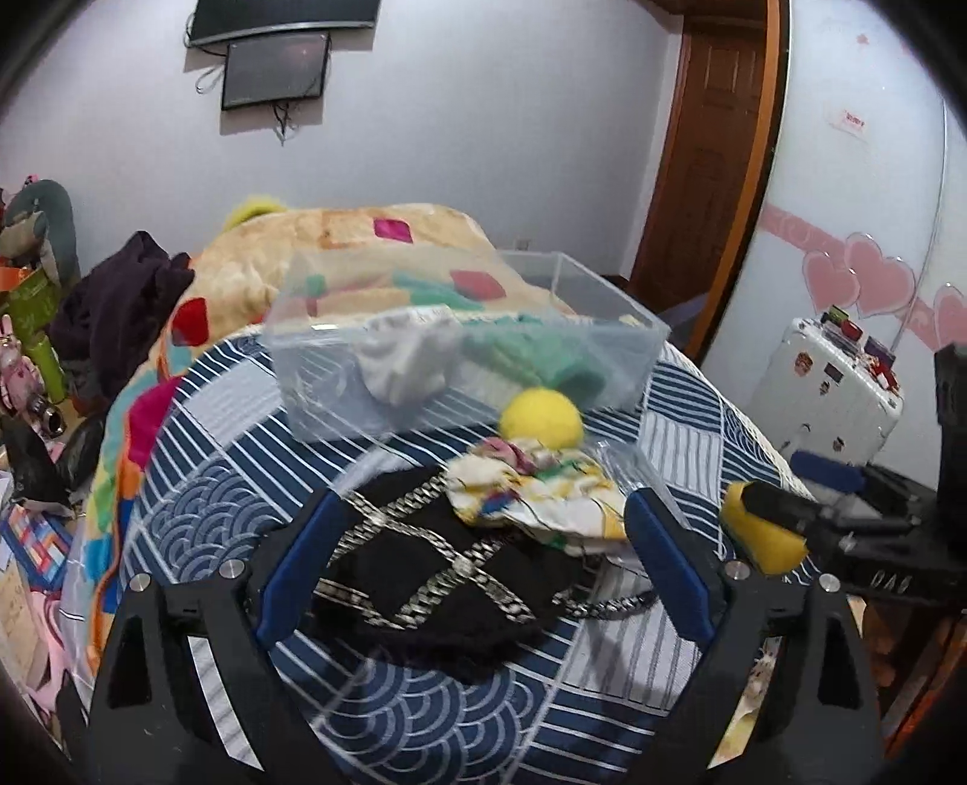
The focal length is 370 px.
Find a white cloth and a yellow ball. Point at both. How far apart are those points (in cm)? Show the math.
White cloth: pixel (405, 358), depth ≈ 19.0 cm
Yellow ball: pixel (541, 413), depth ≈ 20.5 cm
Difference in the image plane ≈ 7.8 cm
Depth difference = 20.5 − 19.0 = 1.5 cm
Total distance = √(difference in the image plane² + depth difference²) = √(7.8² + 1.5²) = 7.9 cm
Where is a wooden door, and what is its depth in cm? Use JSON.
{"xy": [701, 150], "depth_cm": 148.2}
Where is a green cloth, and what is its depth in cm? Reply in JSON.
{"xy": [526, 355], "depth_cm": 21.4}
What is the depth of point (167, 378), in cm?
40.6
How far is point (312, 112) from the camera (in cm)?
99.7
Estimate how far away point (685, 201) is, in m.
1.708
